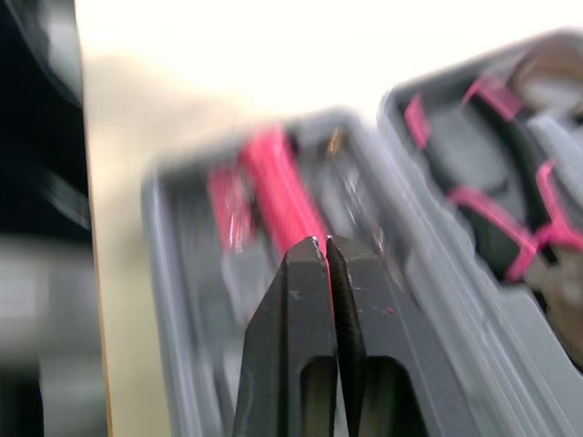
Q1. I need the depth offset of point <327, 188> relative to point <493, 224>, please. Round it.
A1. 3 cm.

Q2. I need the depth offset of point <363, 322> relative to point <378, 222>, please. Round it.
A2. -10 cm.

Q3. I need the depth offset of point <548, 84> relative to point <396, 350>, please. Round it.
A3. 12 cm.

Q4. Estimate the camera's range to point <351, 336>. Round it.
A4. 6 cm.

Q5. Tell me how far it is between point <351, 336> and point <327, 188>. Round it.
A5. 12 cm.

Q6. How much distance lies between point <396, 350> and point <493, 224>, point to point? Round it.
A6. 12 cm.

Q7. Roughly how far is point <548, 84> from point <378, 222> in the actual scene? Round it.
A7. 12 cm.

